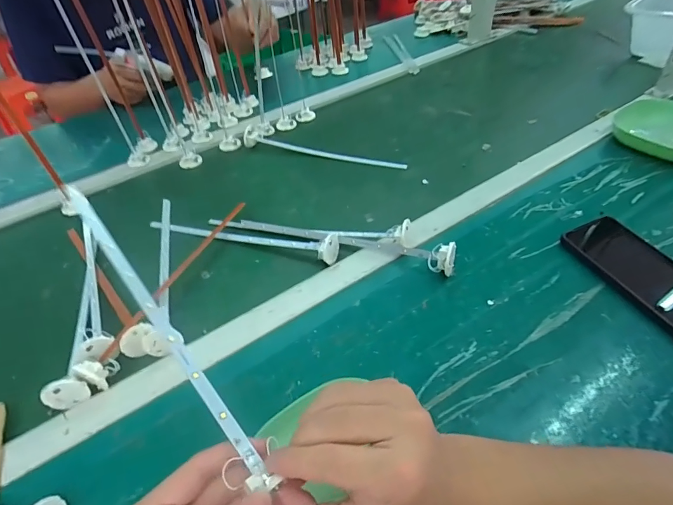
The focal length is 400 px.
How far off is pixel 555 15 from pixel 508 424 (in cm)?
124.1

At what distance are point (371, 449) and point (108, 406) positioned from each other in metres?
0.30

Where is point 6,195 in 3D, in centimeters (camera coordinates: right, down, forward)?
(-56.2, -9.8, 67.7)

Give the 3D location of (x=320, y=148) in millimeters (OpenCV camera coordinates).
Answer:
(-29, -188, 715)

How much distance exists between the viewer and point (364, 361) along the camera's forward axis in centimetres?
39.3

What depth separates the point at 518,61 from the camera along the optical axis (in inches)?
36.49

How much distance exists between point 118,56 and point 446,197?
0.78m

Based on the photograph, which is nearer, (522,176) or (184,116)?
(522,176)

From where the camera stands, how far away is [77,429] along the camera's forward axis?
0.37 m

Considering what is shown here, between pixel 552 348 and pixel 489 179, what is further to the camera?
pixel 489 179

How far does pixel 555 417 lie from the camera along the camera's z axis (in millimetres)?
343

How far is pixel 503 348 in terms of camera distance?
392 millimetres

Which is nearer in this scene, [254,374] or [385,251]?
[254,374]

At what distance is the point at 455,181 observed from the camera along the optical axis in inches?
23.63

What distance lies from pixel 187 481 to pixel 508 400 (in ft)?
0.89

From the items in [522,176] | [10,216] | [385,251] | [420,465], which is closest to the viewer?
[420,465]

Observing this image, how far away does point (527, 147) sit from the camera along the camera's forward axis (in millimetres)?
648

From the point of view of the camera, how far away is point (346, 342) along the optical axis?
410mm

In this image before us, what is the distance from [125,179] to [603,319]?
2.383ft

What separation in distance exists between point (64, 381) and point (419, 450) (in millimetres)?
350

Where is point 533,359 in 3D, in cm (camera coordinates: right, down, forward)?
(18.8, 10.3, 38.1)

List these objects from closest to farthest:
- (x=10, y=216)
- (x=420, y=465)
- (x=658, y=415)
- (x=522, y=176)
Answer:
(x=420, y=465) → (x=658, y=415) → (x=522, y=176) → (x=10, y=216)

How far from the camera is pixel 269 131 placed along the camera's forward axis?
764 millimetres
